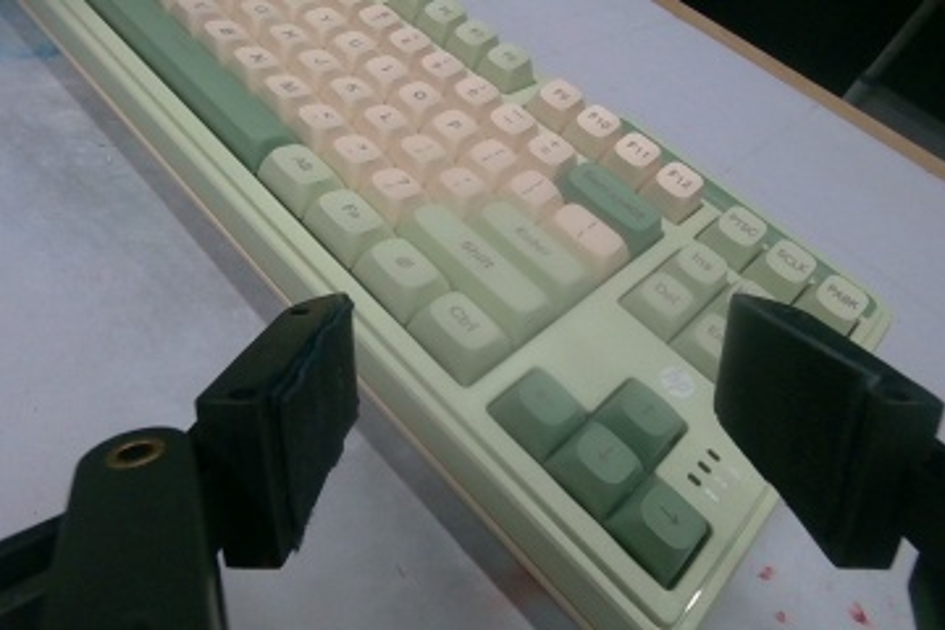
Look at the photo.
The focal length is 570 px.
If a robot asked for the rightmost of the green spacebar and the Ctrl key @ (452, 329) picked the green spacebar, did it make a mistake?
Answer:
yes
After rotating the image 360 degrees, does the Ctrl key @ (452, 329) appear to the left of the green spacebar?
Answer:
no
